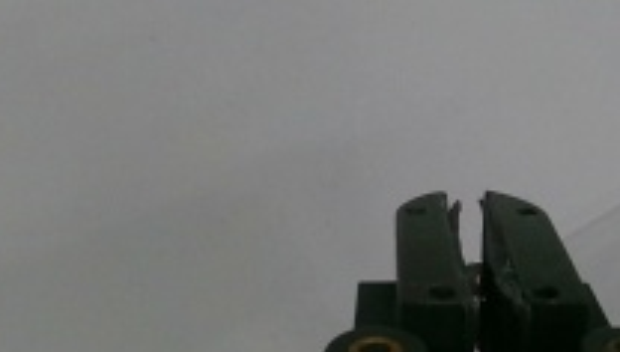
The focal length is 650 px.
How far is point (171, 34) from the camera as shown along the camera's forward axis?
0.605 ft

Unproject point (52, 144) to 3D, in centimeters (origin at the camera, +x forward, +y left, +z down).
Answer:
(17.0, 6.3, -0.7)

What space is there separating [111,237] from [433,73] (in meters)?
0.094

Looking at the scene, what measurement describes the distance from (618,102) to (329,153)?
85 mm

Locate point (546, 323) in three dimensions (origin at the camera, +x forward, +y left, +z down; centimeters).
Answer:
(7.3, -2.8, 1.8)

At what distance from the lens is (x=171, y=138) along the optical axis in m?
0.171

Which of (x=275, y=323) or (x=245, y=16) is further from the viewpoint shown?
(x=245, y=16)

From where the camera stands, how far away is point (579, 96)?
177mm

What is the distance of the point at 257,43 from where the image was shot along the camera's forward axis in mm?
184

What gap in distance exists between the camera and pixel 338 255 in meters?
0.158

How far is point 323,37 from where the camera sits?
18.5cm

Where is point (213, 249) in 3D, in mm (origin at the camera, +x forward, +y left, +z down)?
(159, 23, 18)

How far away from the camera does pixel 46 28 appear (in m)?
0.185

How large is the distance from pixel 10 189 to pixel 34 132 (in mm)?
16

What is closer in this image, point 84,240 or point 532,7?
point 84,240

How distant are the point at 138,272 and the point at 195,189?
0.024m

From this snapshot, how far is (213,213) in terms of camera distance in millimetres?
162

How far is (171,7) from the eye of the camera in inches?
7.41

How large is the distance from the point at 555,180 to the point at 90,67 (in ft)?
0.414

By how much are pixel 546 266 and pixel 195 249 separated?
0.318 feet

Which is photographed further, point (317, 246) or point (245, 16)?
point (245, 16)
